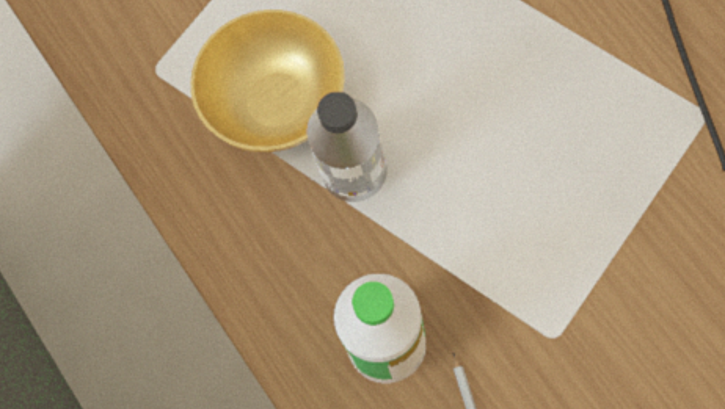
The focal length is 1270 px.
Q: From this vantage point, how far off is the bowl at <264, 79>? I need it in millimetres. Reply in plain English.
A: In camera coordinates, the bowl at <264, 79> has a depth of 1135 mm.
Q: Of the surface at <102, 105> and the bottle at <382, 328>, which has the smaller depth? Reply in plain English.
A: Of the surface at <102, 105> and the bottle at <382, 328>, the shallower in depth is the bottle at <382, 328>.
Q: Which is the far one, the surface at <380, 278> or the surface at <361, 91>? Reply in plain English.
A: Depth comparison of the surface at <380, 278> and the surface at <361, 91>: the farther is the surface at <361, 91>.
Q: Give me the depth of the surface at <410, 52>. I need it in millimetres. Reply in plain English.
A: The surface at <410, 52> has a depth from the camera of 1135 mm.
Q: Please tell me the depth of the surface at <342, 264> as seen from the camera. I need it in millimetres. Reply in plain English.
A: The camera sees the surface at <342, 264> at a depth of 1078 mm.
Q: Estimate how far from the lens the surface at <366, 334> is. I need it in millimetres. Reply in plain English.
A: The surface at <366, 334> is at a depth of 937 mm.
